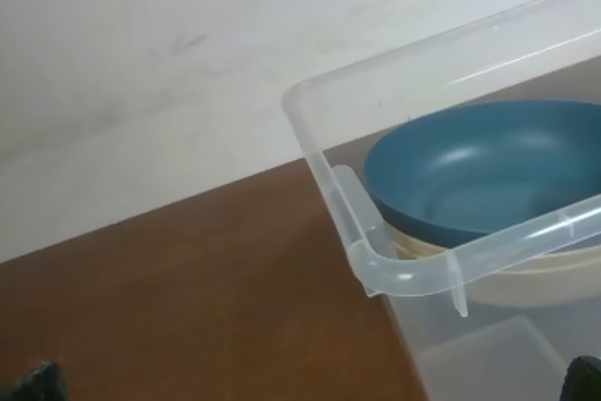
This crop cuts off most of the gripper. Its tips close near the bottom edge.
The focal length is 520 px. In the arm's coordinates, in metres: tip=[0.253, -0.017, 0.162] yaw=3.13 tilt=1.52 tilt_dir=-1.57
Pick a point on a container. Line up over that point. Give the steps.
Container: pixel (509, 243)
Where the gripper would land: below the image
Gap right in the image ≈ 0.056 m
Gap up in the image ≈ 0.082 m
Image right, in the arm's axes = (cos(yaw), sin(yaw)) = (cos(3.13), sin(3.13)) = (-1.000, 0.012)
Image up, in the arm's axes = (-sin(yaw), cos(yaw)) = (-0.012, -1.000)
Move = gap right * image right + gap up * image up = 0.056 * (-1.000, 0.012) + 0.082 * (-0.012, -1.000) = (-0.057, -0.081) m
Target = tip + move = (0.253, -0.017) + (-0.057, -0.081) = (0.196, -0.098) m
Distance to move = sqrt((-0.057)^2 + (-0.081)^2) = 0.099 m
Lined up already (within 0.02 m)? 0.099 >= 0.02, so no
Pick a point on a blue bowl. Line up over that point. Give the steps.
Blue bowl: pixel (509, 171)
Where the gripper would land: below the image
Gap right in the image ≈ 0.115 m
Gap up in the image ≈ 0.307 m
Image right, in the arm's axes = (cos(yaw), sin(yaw)) = (cos(3.13), sin(3.13)) = (-1.000, 0.012)
Image up, in the arm's axes = (-sin(yaw), cos(yaw)) = (-0.012, -1.000)
Move = gap right * image right + gap up * image up = 0.115 * (-1.000, 0.012) + 0.307 * (-0.012, -1.000) = (-0.119, -0.306) m
Target = tip + move = (0.253, -0.017) + (-0.119, -0.306) = (0.134, -0.323) m
Distance to move = sqrt((-0.119)^2 + (-0.306)^2) = 0.328 m
Lined up already (within 0.02 m)? 0.328 >= 0.02, so no
